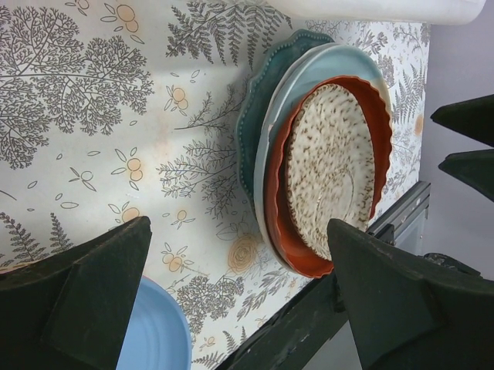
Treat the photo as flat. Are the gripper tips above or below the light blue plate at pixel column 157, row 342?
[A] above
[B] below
[A] above
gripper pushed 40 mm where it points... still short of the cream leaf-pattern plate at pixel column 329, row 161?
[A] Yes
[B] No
[A] Yes
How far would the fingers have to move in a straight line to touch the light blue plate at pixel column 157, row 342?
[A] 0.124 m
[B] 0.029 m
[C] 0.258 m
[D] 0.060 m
[A] 0.124 m
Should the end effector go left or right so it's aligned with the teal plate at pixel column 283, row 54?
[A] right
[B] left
[A] right
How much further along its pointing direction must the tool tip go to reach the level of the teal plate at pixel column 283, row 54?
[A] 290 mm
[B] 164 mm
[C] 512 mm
[B] 164 mm
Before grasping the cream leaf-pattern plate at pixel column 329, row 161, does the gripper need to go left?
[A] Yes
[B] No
[B] No
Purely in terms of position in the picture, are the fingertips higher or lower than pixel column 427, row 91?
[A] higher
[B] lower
[B] lower
